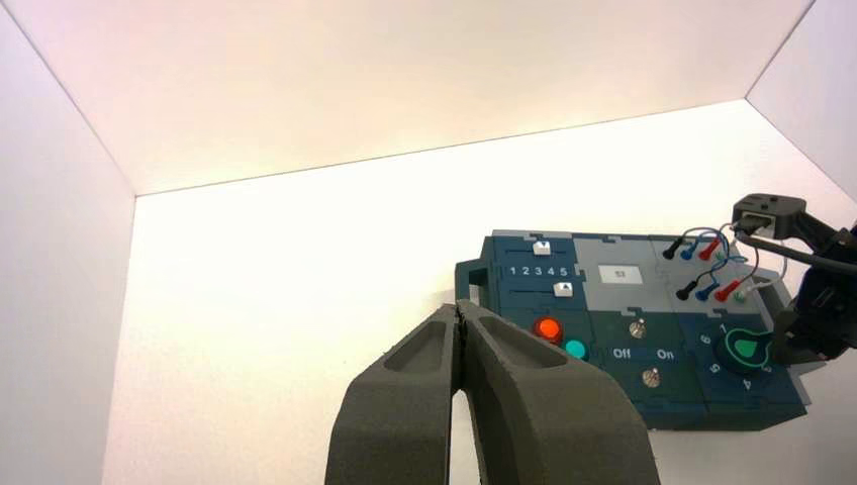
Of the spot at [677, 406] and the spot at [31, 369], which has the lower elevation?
the spot at [677, 406]
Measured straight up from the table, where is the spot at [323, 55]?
about 19.2 cm
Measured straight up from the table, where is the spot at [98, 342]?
about 3.9 cm
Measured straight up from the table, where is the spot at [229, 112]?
about 12.7 cm
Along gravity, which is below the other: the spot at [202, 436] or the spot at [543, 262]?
the spot at [202, 436]
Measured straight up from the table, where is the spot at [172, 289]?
about 0.0 cm
